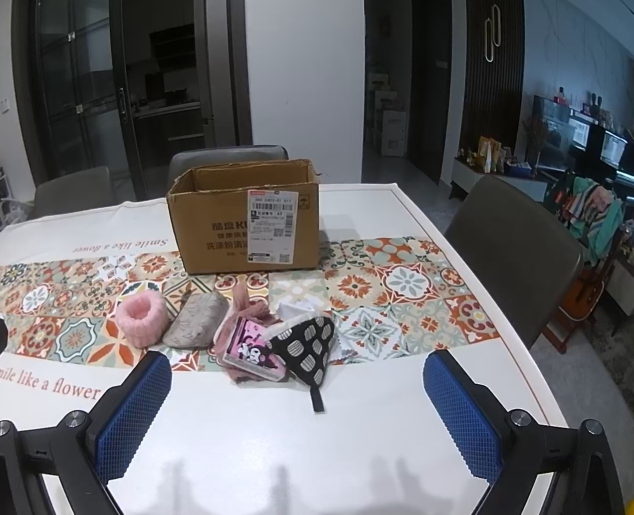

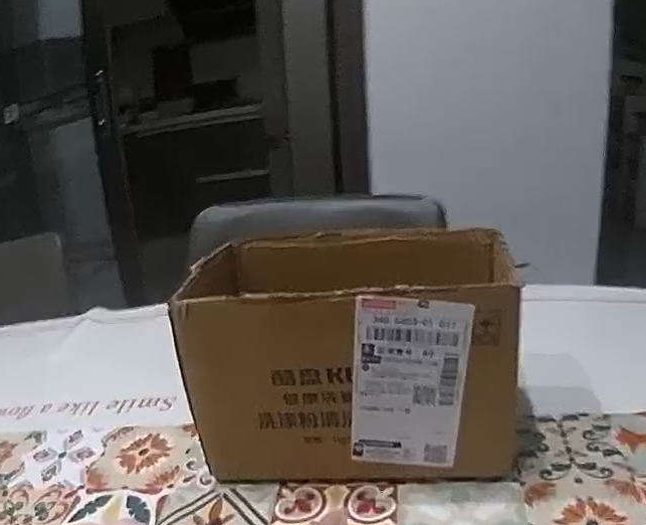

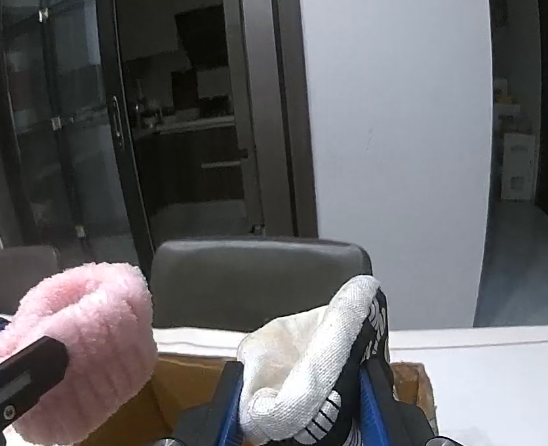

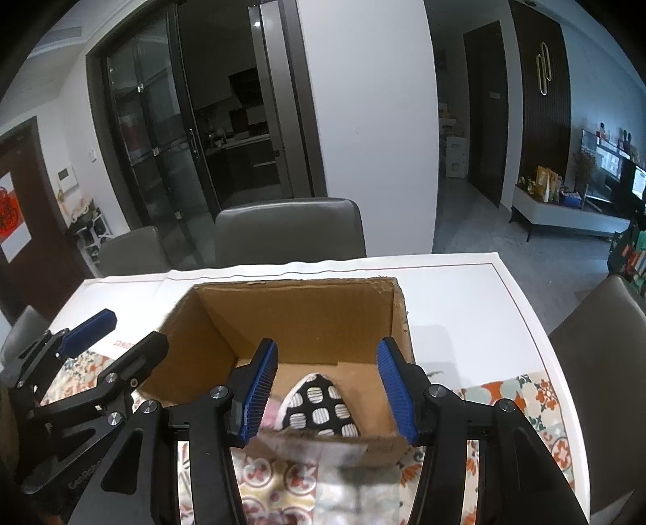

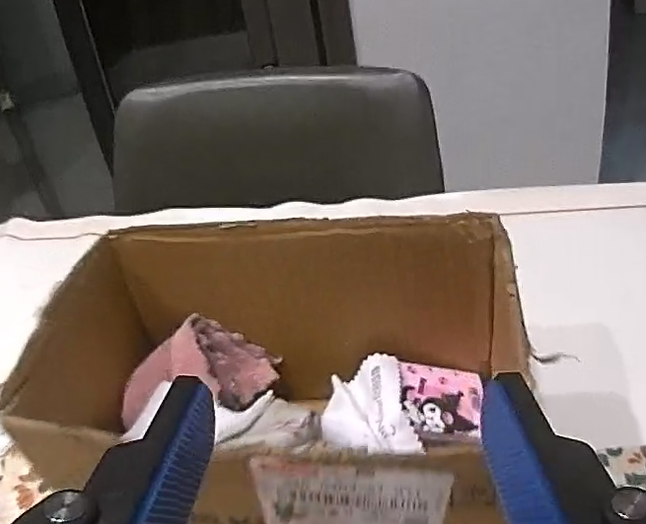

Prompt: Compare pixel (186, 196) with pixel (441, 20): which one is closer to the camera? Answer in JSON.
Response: {"answer": "pixel (186, 196)"}

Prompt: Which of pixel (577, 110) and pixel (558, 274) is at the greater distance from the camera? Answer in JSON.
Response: {"answer": "pixel (577, 110)"}

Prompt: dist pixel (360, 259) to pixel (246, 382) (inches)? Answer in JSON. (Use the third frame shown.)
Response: {"answer_in": 18.6}

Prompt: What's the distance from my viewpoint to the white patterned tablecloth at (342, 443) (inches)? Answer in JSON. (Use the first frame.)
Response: {"answer_in": 10.9}

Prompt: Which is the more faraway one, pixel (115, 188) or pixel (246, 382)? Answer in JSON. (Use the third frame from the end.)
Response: {"answer": "pixel (115, 188)"}

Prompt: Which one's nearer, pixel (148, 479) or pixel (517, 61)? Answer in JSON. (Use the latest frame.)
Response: {"answer": "pixel (148, 479)"}

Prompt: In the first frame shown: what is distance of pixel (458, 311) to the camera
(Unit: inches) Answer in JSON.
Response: {"answer_in": 17.1}

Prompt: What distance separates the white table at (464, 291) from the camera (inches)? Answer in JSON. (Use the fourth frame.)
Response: {"answer_in": 15.6}

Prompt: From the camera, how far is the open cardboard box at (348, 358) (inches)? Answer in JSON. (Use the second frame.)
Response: {"answer_in": 15.7}

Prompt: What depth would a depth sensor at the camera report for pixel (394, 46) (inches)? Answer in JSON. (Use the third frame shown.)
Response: {"answer_in": 43.7}

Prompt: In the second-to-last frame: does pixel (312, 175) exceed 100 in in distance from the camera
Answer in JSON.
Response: {"answer": false}

